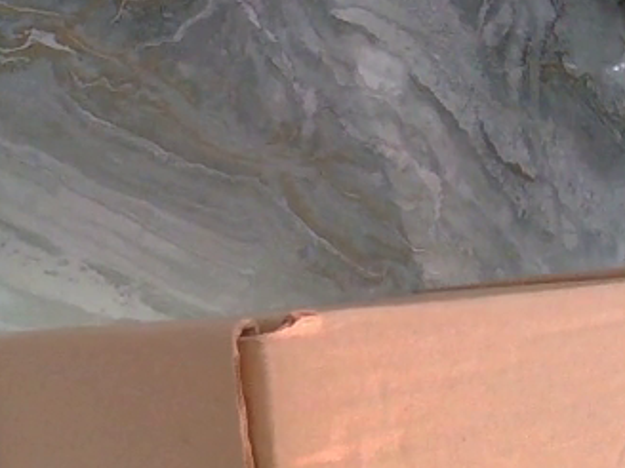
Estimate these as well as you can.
1. What's the length of the vector from the surface at (229,77) to the surface at (0,248)?
8.5 cm
2. What's the length of the vector from the surface at (252,257) to the surface at (225,97)?
4.7 cm
3. What's the length of the vector from the surface at (40,347) to the surface at (382,467)?
7.2 cm
4. the surface at (40,347) further from lens than the surface at (229,77)
No
